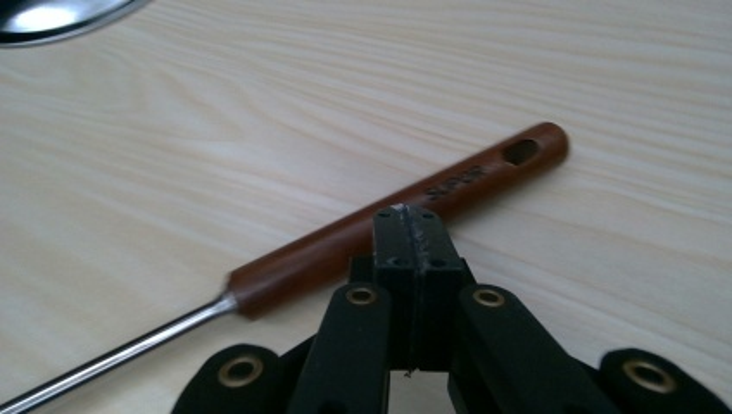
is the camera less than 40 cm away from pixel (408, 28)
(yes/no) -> Yes
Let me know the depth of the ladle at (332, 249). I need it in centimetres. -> 10.1 cm
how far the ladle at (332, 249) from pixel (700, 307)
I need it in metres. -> 0.113 m
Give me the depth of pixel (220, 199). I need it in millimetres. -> 148 mm
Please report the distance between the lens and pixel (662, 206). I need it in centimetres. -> 13.1 cm
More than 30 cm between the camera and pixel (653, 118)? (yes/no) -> No
